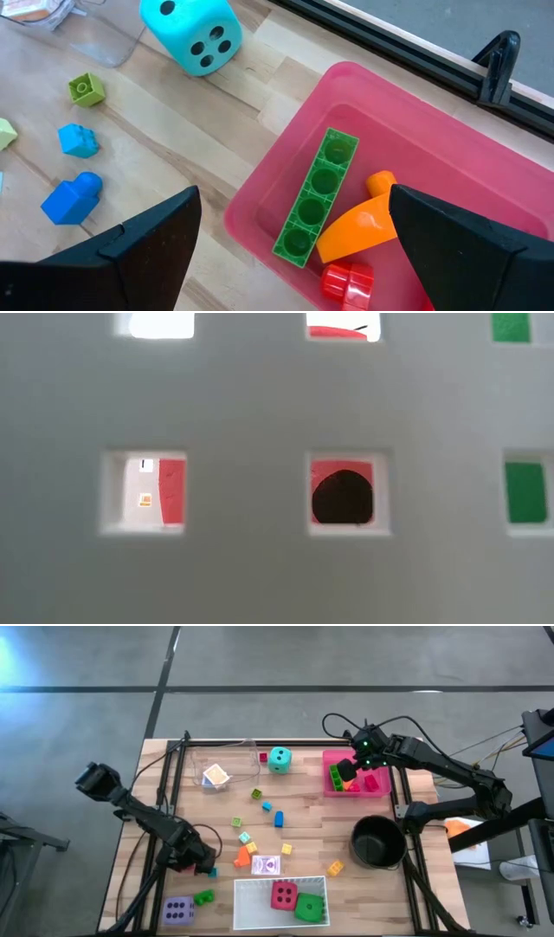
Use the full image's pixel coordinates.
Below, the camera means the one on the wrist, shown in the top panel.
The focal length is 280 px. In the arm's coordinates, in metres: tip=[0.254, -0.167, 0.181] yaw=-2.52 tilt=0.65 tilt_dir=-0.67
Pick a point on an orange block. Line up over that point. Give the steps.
Orange block: at (359, 229)
Going straight down, the gripper lands at: (321, 217)
Gap right in the image ≈ 0.032 m
Gap up in the image ≈ -0.011 m
Image right, in the arm's axes = (cos(yaw), sin(yaw)) = (cos(-2.52), sin(-2.52)) = (-0.813, -0.582)
Image up, in the arm's axes = (-sin(yaw), cos(yaw)) = (0.582, -0.813)
Move = gap right · image right + gap up · image up = 0.032 · (-0.813, -0.582) + (-0.011) · (0.582, -0.813) = (-0.032, -0.010) m
Target = tip + move = (0.254, -0.167) + (-0.032, -0.010) = (0.222, -0.177) m
Length of the move = √((-0.032)² + (-0.010)²) = 0.034 m
Already lined up (within 0.02 m)? 0.034 ≥ 0.02, so no
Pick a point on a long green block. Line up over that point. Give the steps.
Long green block: at (316, 194)
Going straight down, the gripper lands at: (321, 217)
Gap right in the image ≈ -0.005 m
Gap up in the image ≈ 0.020 m
Image right, in the arm's axes = (cos(yaw), sin(yaw)) = (cos(-2.52), sin(-2.52)) = (-0.813, -0.582)
Image up, in the arm's axes = (-sin(yaw), cos(yaw)) = (0.582, -0.813)
Move = gap right · image right + gap up · image up = -0.005 · (-0.813, -0.582) + 0.020 · (0.582, -0.813) = (0.016, -0.013) m
Target = tip + move = (0.254, -0.167) + (0.016, -0.013) = (0.270, -0.180) m
Length of the move = √(0.016² + (-0.013)²) = 0.021 m
Already lined up (within 0.02 m)? 0.021 ≥ 0.02, so no
